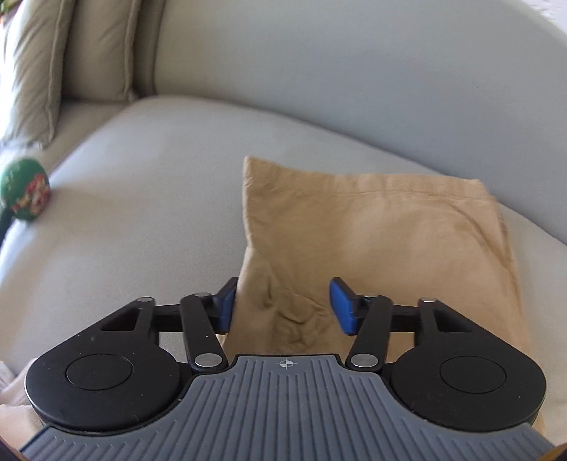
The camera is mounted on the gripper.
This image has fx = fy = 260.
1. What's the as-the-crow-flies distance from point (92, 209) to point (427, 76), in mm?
422 mm
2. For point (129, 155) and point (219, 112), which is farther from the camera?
point (219, 112)
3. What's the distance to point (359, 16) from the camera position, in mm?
241 mm
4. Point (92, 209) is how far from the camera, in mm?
234 mm
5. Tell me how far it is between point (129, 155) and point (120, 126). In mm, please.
87 mm
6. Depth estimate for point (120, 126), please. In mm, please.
316 mm
